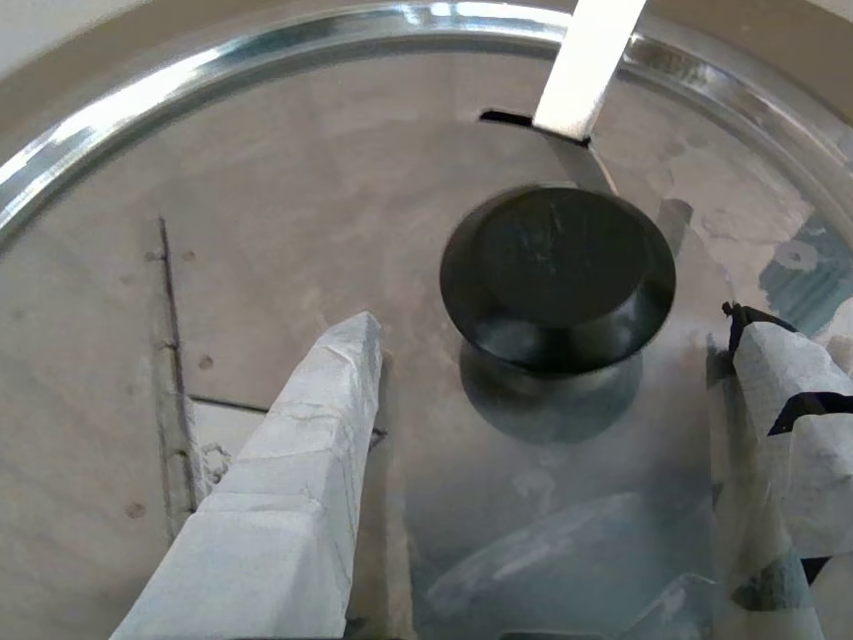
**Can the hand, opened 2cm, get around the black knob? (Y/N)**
N

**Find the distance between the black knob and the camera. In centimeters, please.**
11.5cm

